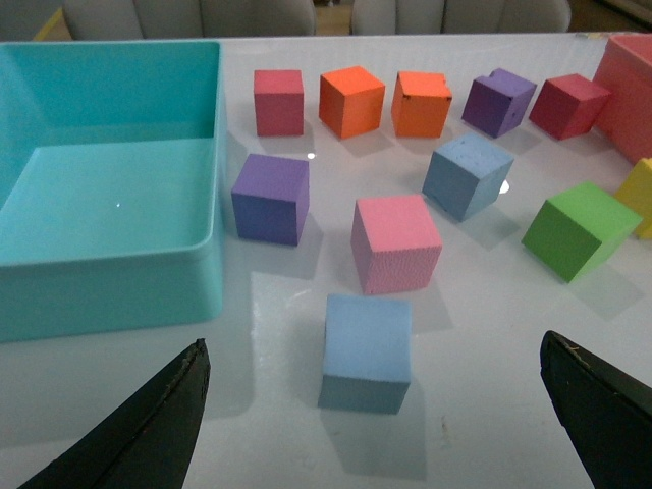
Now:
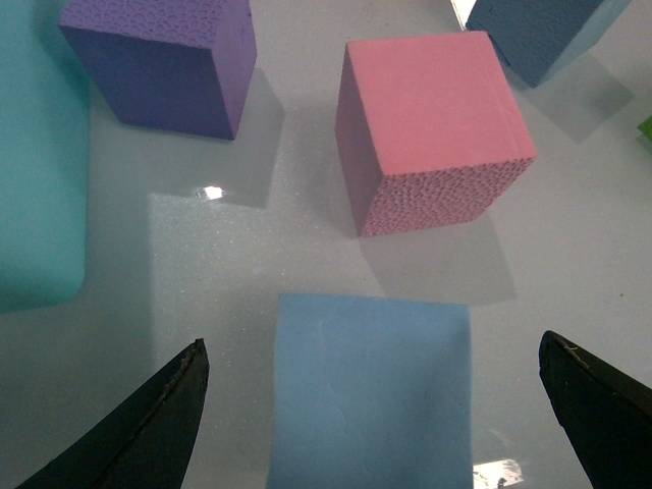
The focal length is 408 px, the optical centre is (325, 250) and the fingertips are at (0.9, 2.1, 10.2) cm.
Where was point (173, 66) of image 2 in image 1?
[276, 210]
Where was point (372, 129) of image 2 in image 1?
[367, 234]
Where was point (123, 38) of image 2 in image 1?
[257, 197]
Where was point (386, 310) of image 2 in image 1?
[374, 303]
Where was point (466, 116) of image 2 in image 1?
[410, 229]
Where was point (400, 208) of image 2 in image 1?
[383, 273]
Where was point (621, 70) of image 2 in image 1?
[513, 214]
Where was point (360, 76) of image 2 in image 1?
[362, 213]
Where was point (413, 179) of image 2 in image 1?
[386, 254]
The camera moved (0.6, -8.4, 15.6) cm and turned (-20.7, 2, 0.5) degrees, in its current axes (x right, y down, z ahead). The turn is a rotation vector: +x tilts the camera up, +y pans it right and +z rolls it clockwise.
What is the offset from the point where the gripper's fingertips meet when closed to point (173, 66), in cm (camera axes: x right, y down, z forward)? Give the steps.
Same point in image 1: (276, 210)
Lens distortion: small
Without the rotation = (276, 210) rotated by (20.7, -2, -0.5) degrees = (254, 48)
Disparity in x = 254 - 173 = 81 px
Pixels from centre = 254 - 325 = -71 px
Depth = (focal length * move right - pixels from centre * move ahead) / disparity = (408 * 0.6 - (-71) * 15.6) / 81 = (244.8 - (-1107.6)) / 81 = 1352.4 / 81 = 16.7 cm
Right of the camera = (x - centre x) * depth / focal length = (173 - 325) * 16.7 / 408 = -6.2 cm
Down from the camera = (y - centre y) * depth / focal length = (66 - 250) * 16.7 / 408 = -7.5 cm
From the fingertips = (right, down, depth) - fingertips = (-6.2, -7.5, 16.7) - (0.9, 2.1, 10.2) = (-7.1, -9.6, 6.5) cm
Between the fingers? no
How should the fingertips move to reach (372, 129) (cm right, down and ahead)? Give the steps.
Same point in image 1: (367, 234)
Lens distortion: small
Without the rotation = (367, 234) rotated by (20.7, -2, -0.5) degrees = (355, 77)
Disparity in y = 77 - 129 = -52 px
Pixels from centre = 77 - 250 = -173 px
Depth = (focal length * move down - pixels from centre * move ahead) / disparity = (408 * (-8.4) - (-173) * 15.6) / (-52) = (-3427.2 - (-2698.8)) / (-52) = -728.4 / (-52) = 14.0 cm
Right of the camera = (x - centre x) * depth / focal length = (372 - 325) * 14.0 / 408 = 1.6 cm
Down from the camera = (y - centre y) * depth / focal length = (129 - 250) * 14.0 / 408 = -4.2 cm
From the fingertips = (right, down, depth) - fingertips = (1.6, -4.2, 14.0) - (0.9, 2.1, 10.2) = (0.7, -6.3, 3.8) cm
Between the fingers? no
